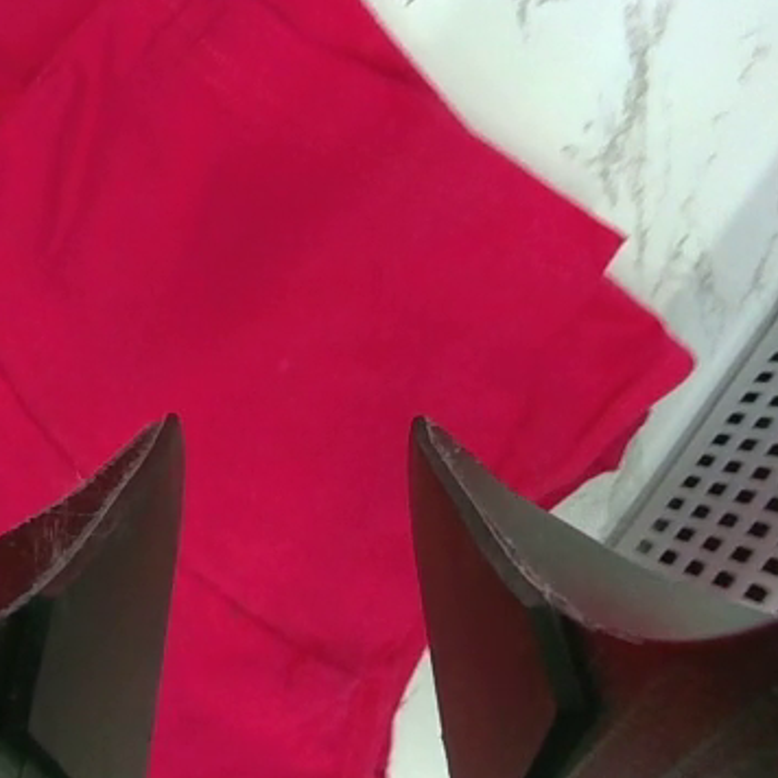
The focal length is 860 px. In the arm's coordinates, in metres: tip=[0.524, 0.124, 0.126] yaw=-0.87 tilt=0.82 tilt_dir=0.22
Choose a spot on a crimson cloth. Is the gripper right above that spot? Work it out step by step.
Crimson cloth: pixel (25, 151)
Spot straight below the gripper: (129, 346)
Offset right in the image ≈ -0.027 m
Offset up in the image ≈ 0.054 m
Image right, in the arm's axes = (cos(yaw), sin(yaw)) = (cos(-0.87), sin(-0.87)) = (0.645, -0.764)
Image up, in the arm's axes = (-sin(yaw), cos(yaw)) = (0.764, 0.645)
Move = offset right × image right + offset up × image up = -0.027 × (0.645, -0.764) + 0.054 × (0.764, 0.645) = (0.024, 0.055) m
Goal = tip + move = (0.524, 0.124) + (0.024, 0.055) = (0.548, 0.179) m
Length of the move = √(0.024² + 0.055²) = 0.060 m
Lined up (within 0.02 m)? 0.060 ≥ 0.02, so no
